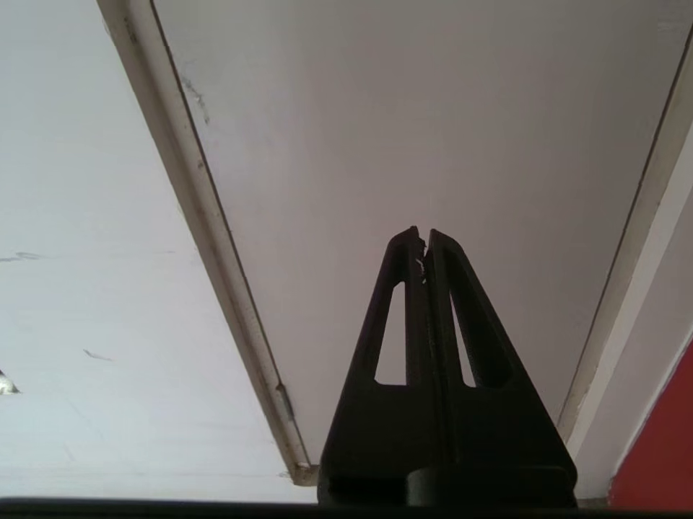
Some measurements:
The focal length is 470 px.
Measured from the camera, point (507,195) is 21.5 inches away.
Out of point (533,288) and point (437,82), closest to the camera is point (437,82).
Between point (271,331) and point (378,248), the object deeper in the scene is point (271,331).
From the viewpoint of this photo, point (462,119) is 19.4 inches away.
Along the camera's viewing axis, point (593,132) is 19.3 inches out.
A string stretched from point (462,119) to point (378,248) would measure 7.7 inches.
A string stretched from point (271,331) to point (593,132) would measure 20.2 inches.
